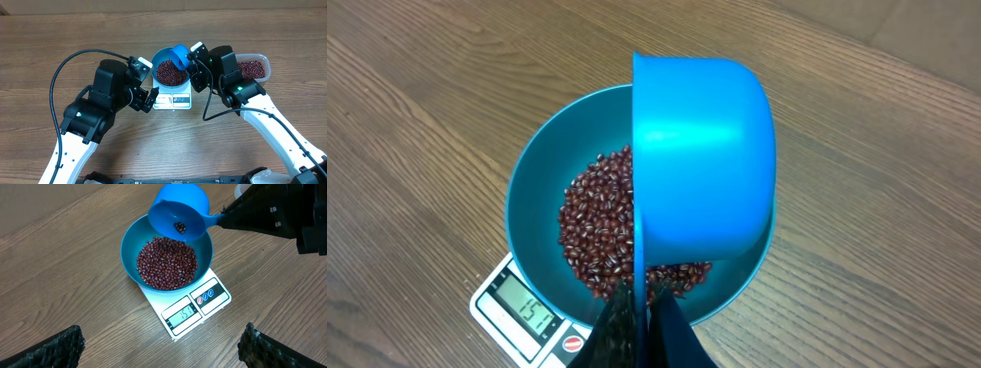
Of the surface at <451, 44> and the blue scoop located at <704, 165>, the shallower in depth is the blue scoop located at <704, 165>.
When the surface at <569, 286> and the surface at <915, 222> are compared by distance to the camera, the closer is the surface at <569, 286>.
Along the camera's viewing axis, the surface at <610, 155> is 11.0 inches out.
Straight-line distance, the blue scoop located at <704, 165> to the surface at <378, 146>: 15.6 inches.
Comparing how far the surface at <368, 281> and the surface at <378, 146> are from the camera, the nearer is the surface at <368, 281>.
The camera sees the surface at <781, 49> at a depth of 15.3 inches.
